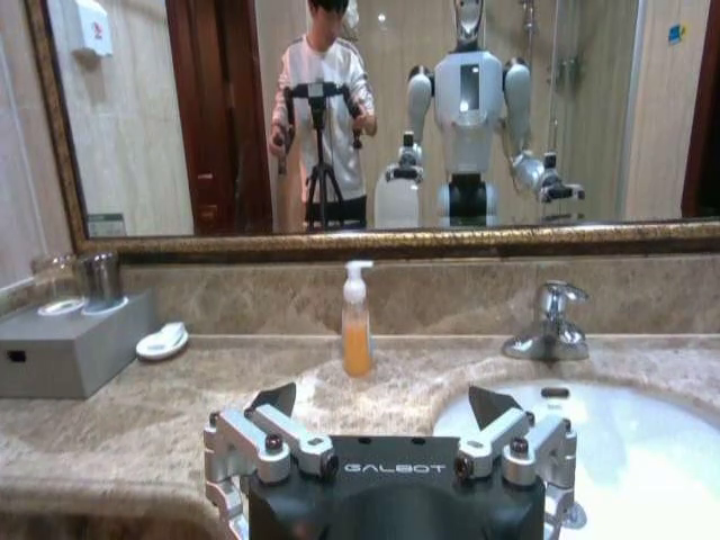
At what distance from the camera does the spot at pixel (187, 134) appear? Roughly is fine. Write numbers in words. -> One hundred ninety-one centimetres
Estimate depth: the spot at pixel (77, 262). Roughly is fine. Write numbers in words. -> Seventy-three centimetres
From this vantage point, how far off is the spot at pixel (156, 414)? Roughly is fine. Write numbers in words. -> Sixty centimetres
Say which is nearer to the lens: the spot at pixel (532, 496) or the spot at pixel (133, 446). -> The spot at pixel (532, 496)
